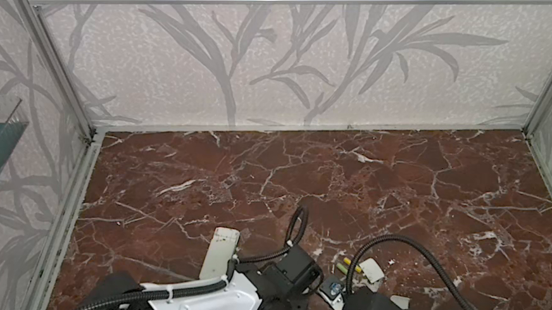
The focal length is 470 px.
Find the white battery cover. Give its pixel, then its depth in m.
(370, 268), 0.985 m
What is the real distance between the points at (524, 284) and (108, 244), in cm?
89.1
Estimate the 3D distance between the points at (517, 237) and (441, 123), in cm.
38.6
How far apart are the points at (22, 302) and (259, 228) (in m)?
0.529
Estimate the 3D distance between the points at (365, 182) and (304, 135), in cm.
21.6
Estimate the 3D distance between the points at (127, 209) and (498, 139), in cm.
96.1
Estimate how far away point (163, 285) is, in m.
0.529
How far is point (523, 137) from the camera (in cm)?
125.2
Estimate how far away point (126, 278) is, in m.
0.500
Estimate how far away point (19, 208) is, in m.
0.999
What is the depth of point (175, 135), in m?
1.244
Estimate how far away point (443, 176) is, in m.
1.159
